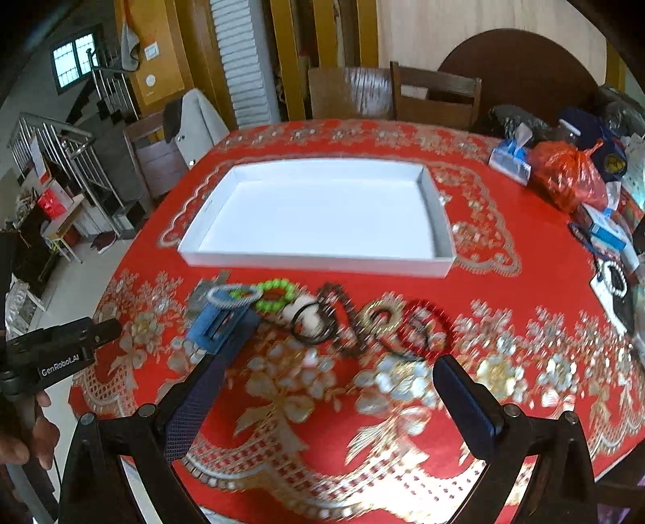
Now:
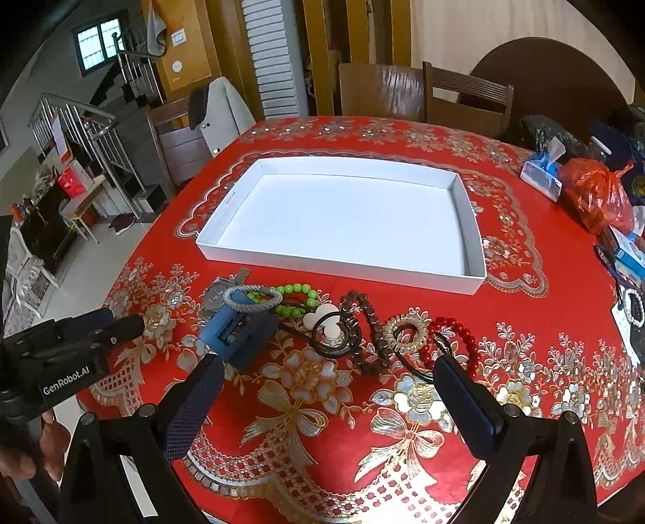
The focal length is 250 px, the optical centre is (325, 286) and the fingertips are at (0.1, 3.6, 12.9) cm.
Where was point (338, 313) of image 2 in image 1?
[315, 304]
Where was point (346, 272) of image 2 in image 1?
[321, 265]
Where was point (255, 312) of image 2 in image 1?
[238, 309]
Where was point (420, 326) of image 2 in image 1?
[395, 309]
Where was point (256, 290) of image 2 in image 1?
[237, 289]
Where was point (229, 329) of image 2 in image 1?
[214, 326]
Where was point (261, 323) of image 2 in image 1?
[244, 319]
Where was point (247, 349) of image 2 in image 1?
[232, 344]
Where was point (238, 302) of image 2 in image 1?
[221, 301]
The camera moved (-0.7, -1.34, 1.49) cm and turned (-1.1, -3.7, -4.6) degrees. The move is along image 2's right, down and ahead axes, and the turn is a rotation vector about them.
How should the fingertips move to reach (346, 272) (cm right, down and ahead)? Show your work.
Same point in image 1: (321, 265)
Lens distortion: small
With the camera's turn undone = (321, 265) rotated by (1.1, 3.7, 4.6) degrees = (339, 261)
Parallax in y = 261 - 272 = -11 px
Pixels from centre = 261 - 286 = -25 px
Depth = (focal length · move down - pixels from centre · move ahead) / parallax = (250 · (-1.34) - (-25) · 1.49) / (-11) = (-335 - (-37.25)) / (-11) = -297.75 / (-11) = 27.1 cm
Right of the camera = (x - centre x) · depth / focal length = (346 - 325) · 27.1 / 250 = 2.3 cm
Down from the camera = (y - centre y) · depth / focal length = (272 - 286) · 27.1 / 250 = -1.5 cm
From the fingertips = (right, down, depth) - fingertips = (2.3, -1.5, 27.1) - (0.1, 3.6, 12.9) = (2.2, -5.1, 14.2) cm
Would closing now pinch that exact spot? no
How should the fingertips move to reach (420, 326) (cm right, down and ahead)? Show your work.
Same point in image 1: (395, 309)
Lens distortion: too large to triangulate
Depth ≈ 22.0 cm
Right of the camera ≈ 8.9 cm
Down from the camera ≈ 3.8 cm
From the fingertips = (right, down, depth) - fingertips = (8.9, 3.8, 22.0) - (0.1, 3.6, 12.9) = (8.8, 0.2, 9.1) cm
Would closing now pinch that exact spot? no
